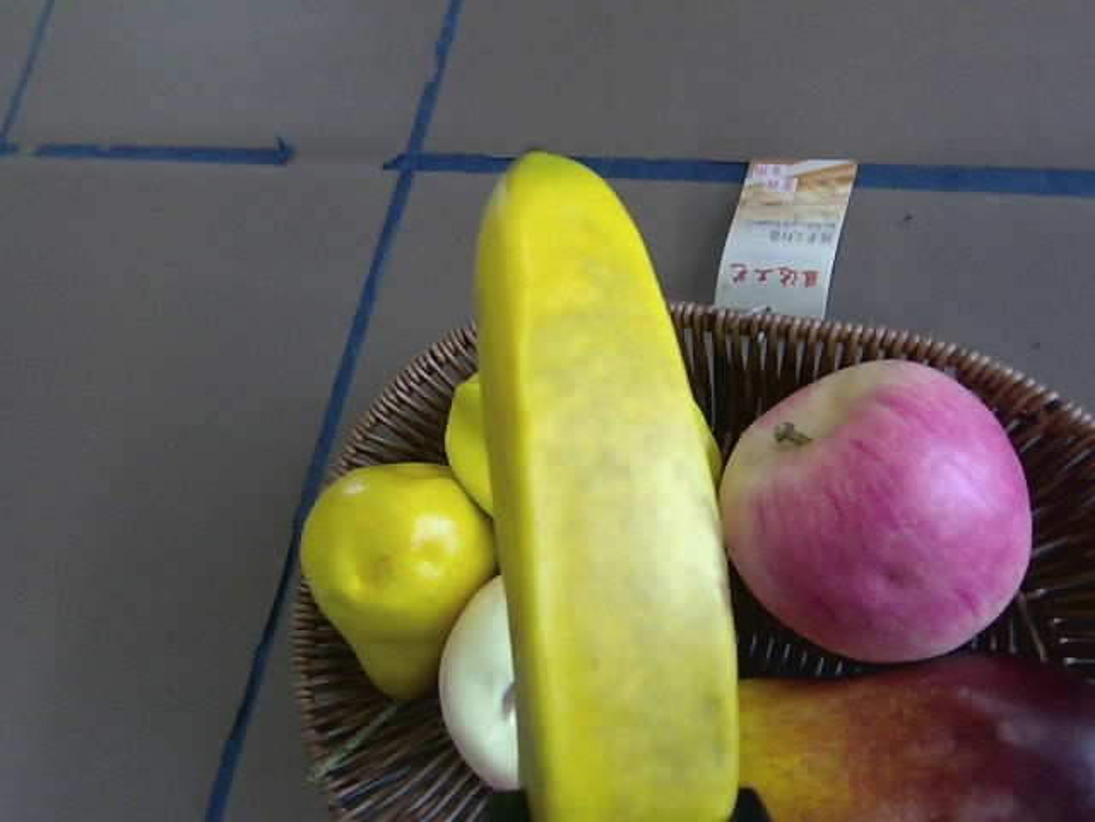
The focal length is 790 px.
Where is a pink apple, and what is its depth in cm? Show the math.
Position in the image: (876, 531)
Endpoints: (797, 391), (964, 641)
Span in the image = sqrt((964 - 797)^2 + (641 - 391)^2) = 301 px
Physical span: about 8.2 cm
Distance = focal length * physical span / span in the image = 790 * 8.2 / 301 = 21.5 cm
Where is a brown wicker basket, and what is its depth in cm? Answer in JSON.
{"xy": [746, 360], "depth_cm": 27.9}
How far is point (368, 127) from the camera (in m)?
0.44
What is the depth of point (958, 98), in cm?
30.3
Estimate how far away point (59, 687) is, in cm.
44.4
